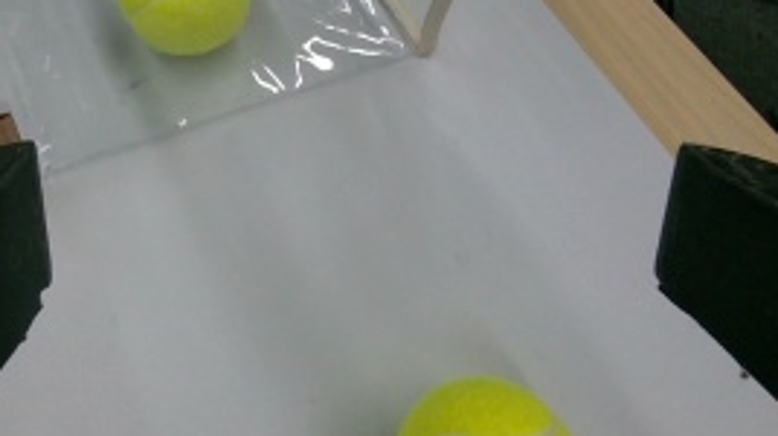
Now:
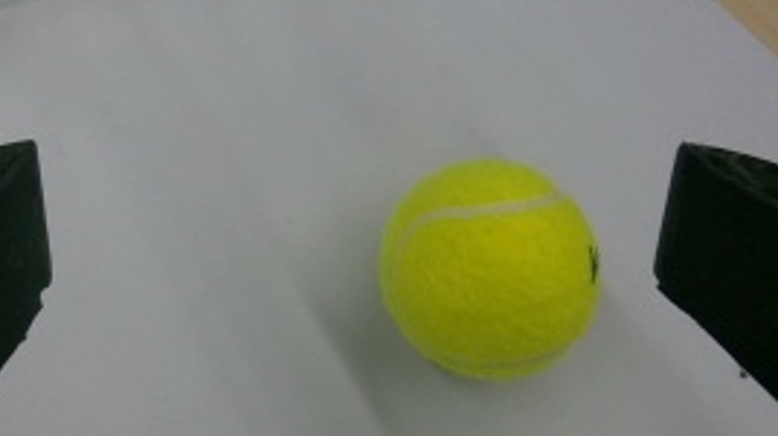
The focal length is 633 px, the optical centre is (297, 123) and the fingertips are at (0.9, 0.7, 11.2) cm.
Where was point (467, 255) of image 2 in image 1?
out of view
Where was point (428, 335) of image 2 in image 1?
out of view
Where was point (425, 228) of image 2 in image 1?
out of view
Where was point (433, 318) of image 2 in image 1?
out of view
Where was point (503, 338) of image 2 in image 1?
out of view
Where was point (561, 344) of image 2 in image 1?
out of view
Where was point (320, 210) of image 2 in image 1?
[341, 395]
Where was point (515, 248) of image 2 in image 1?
out of view
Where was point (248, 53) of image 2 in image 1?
[283, 233]
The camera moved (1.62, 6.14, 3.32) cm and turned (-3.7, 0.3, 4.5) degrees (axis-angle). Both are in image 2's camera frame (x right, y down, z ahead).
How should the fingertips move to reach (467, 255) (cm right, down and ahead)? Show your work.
Match in image 1: out of view, so can't triangulate
Depth by eye ≈ 17.2 cm
Right of the camera = (x − centre x) × depth ÷ focal length = (467 − 297) × 17.2 ÷ 633 = 4.6 cm
Down from the camera = (y − centre y) × depth ÷ focal length = (255 − 123) × 17.2 ÷ 633 = 3.6 cm
Offset = (right, down, depth) − fingertips = (4.6, 3.6, 17.2) − (0.9, 0.7, 11.2) = (3.7, 2.9, 6.0) cm
Between the fingers? no
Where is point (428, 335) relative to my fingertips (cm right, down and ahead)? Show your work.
Match in image 1: out of view, so can't triangulate
Depth by eye ≈ 18.0 cm
Right of the camera = (x − centre x) × depth ÷ focal length = (428 − 297) × 18.0 ÷ 633 = 3.7 cm
Down from the camera = (y − centre y) × depth ÷ focal length = (335 − 123) × 18.0 ÷ 633 = 6.0 cm
Offset = (right, down, depth) − fingertips = (3.7, 6.0, 18.0) − (0.9, 0.7, 11.2) = (2.8, 5.3, 6.8) cm
Between the fingers? no
